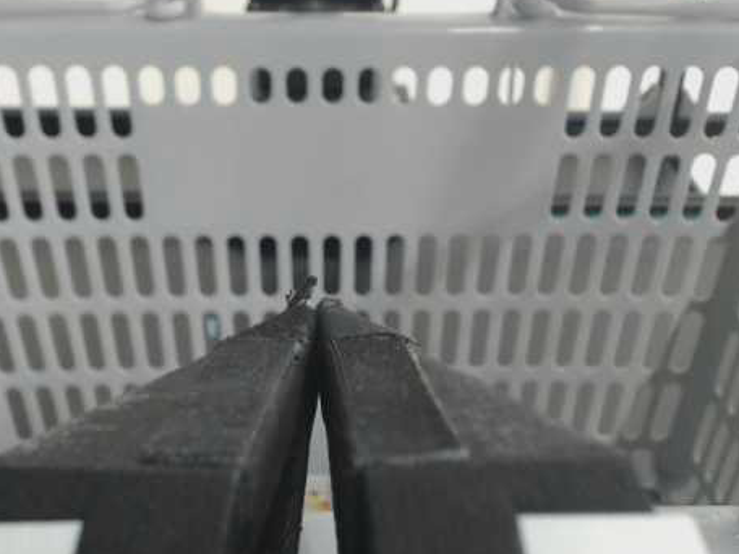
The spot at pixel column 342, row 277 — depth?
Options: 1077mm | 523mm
523mm
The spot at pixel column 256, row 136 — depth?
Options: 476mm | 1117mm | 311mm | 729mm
476mm
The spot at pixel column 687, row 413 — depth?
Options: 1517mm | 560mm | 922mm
560mm
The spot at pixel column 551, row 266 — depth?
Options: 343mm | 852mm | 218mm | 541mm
541mm
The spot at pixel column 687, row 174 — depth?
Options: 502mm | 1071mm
502mm
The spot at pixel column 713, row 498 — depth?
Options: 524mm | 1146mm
524mm
